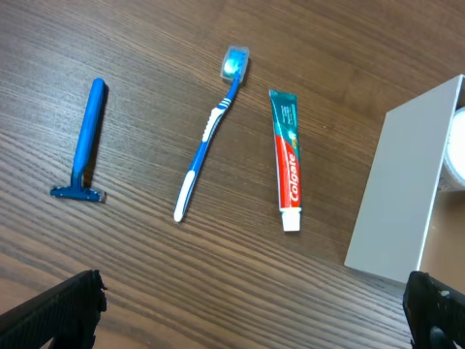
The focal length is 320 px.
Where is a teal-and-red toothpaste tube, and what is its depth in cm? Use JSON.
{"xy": [284, 101], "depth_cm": 32.5}
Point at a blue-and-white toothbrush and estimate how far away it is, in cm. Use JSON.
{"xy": [236, 57], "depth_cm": 31.9}
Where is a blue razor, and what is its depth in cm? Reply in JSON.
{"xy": [75, 192], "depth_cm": 27.2}
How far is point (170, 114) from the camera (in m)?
0.310
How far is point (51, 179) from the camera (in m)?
0.279
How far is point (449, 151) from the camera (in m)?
0.276
